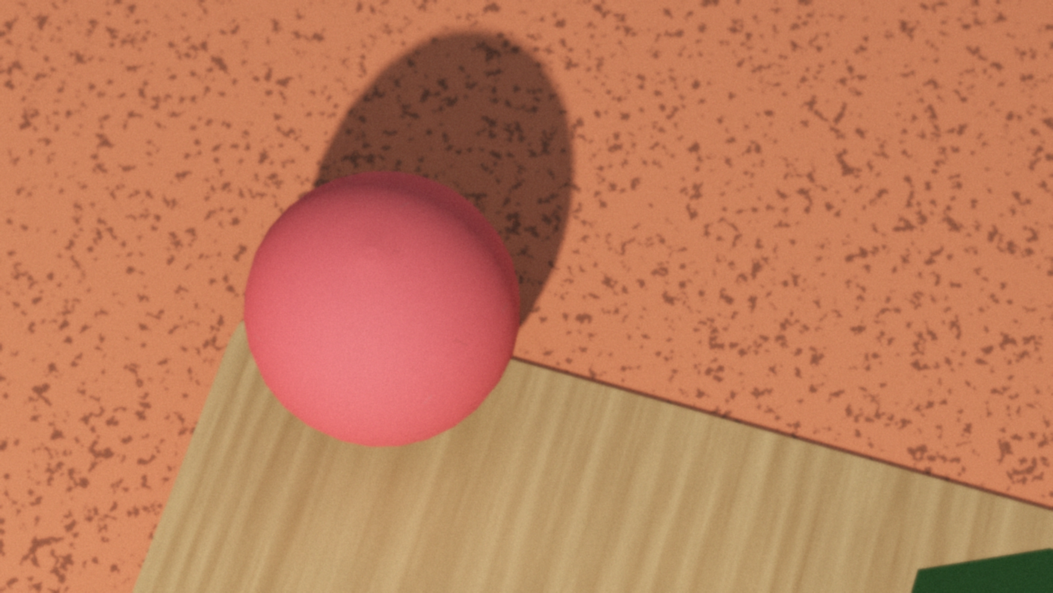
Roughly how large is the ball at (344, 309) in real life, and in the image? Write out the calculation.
Actual span: about 5.5 cm
Endpoints: (244, 309), (519, 309)
Apparent span = 519 - 244 = 275 px
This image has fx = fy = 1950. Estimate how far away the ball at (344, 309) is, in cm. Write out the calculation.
Depth = focal length * actual span / apparent span = 1950 * 5.5 / 275 = 39.0 cm
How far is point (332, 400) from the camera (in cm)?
38.1
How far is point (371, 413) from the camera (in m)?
0.382
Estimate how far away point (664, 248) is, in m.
0.438
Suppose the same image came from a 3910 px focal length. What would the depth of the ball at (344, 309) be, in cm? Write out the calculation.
Depth = focal length * actual span / apparent span = 3910 * 5.5 / 275 = 78.2 cm
